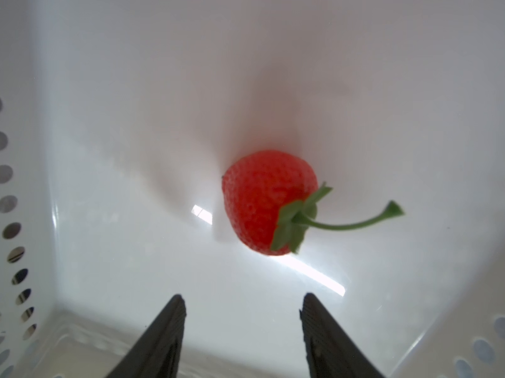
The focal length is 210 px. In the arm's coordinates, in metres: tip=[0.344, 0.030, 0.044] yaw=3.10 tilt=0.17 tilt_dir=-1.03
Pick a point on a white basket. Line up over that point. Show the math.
White basket: pixel (406, 93)
Where the gripper would land: (250, 260)
Error right in the picture ≈ 0.064 m
Error up in the picture ≈ 0.084 m
Picture right, in the arm's axes = (cos(yaw), sin(yaw)) = (cos(3.10), sin(3.10)) = (-0.999, 0.042)
Picture up, in the arm's axes = (-sin(yaw), cos(yaw)) = (-0.042, -0.999)
Move = error right × picture right + error up × picture up = 0.064 × (-0.999, 0.042) + 0.084 × (-0.042, -0.999) = (-0.067, -0.081) m
Target = tip + move = (0.344, 0.030) + (-0.067, -0.081) = (0.277, -0.051) m
Distance to move = √((-0.067)² + (-0.081)²) = 0.105 m
Lined up before moving (within 0.02 m)? 0.105 ≥ 0.02, so no
